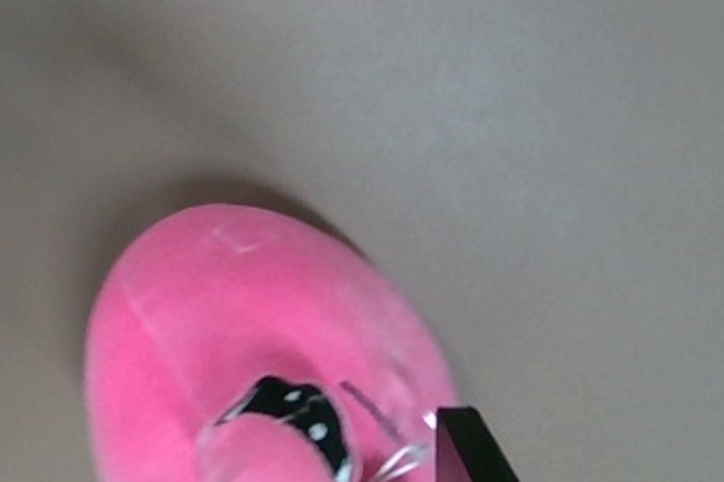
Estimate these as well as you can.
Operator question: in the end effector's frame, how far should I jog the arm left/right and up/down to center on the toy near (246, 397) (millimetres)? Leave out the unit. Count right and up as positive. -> 10, -38
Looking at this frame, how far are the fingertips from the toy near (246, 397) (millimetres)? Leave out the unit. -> 102
